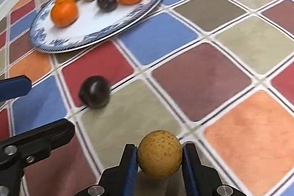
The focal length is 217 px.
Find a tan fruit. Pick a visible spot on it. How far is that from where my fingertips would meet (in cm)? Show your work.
Where the fingertips would meet: pixel (161, 152), depth: about 12.9 cm
Tan fruit: pixel (160, 154), depth: about 10.8 cm
Forward = object depth - fingertip depth = 10.8 - 12.9 = -2.1 cm
Right of the fingertips: about -0.1 cm
Down from the fingertips: about -0.5 cm
Straight-line distance = sqrt(forward^2 + right^2 + down^2) = sqrt((-2.1)^2 + (-0.1)^2 + (-0.5)^2) = 2.2 cm
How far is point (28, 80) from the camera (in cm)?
16.3
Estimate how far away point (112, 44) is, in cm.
23.6
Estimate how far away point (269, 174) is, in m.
0.131
